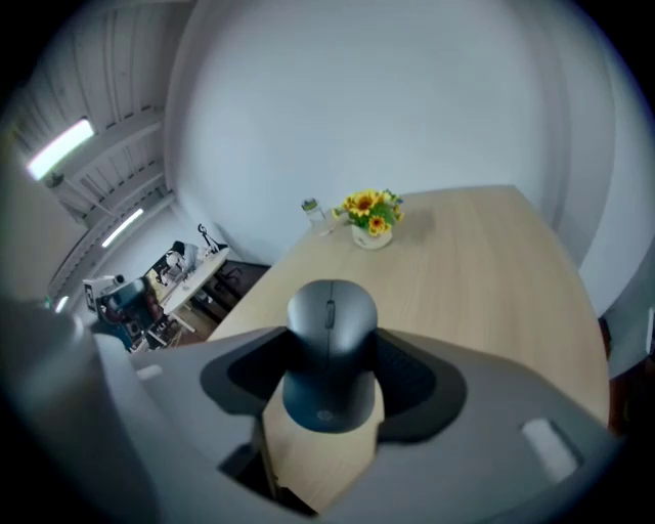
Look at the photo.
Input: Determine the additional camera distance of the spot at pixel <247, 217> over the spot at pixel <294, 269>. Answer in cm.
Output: Close to 105.8 centimeters.
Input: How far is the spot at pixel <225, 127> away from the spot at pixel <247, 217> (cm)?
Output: Somewhere around 97.6 centimeters.
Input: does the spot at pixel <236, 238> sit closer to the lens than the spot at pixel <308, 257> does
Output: nope
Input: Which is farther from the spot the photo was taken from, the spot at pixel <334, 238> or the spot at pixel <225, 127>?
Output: The spot at pixel <225, 127> lies farther out.
